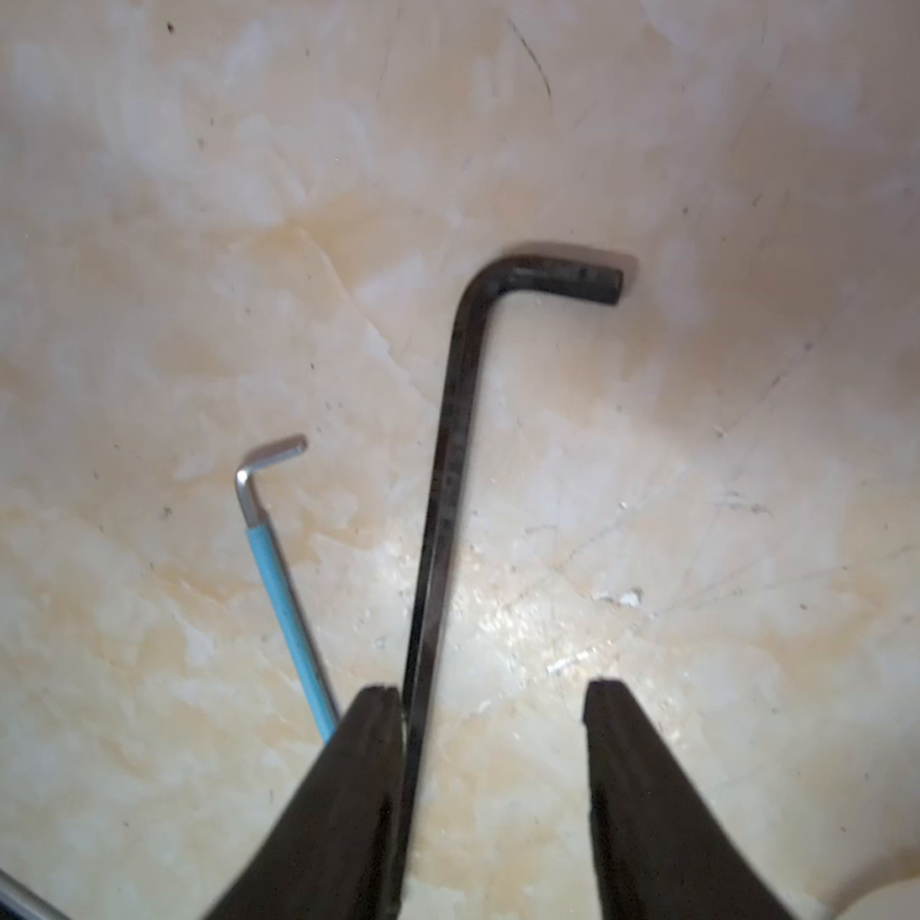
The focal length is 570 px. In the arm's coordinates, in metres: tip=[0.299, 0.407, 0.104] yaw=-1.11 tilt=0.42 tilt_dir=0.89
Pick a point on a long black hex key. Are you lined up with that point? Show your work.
Long black hex key: at (538, 273)
Where the gripper would land: (532, 552)
Offset right in the image ≈ 0.002 m
Offset up in the image ≈ 0.082 m
Image right, in the arm's axes = (cos(yaw), sin(yaw)) = (cos(-1.11), sin(-1.11)) = (0.445, -0.896)
Image up, in the arm's axes = (-sin(yaw), cos(yaw)) = (0.896, 0.445)
Move = offset right × image right + offset up × image up = 0.002 × (0.445, -0.896) + 0.082 × (0.896, 0.445) = (0.074, 0.035) m
Goal = tip + move = (0.299, 0.407) + (0.074, 0.035) = (0.373, 0.442) m
Length of the move = √(0.074² + 0.035²) = 0.082 m
Lined up (within 0.02 m)? 0.082 ≥ 0.02, so no
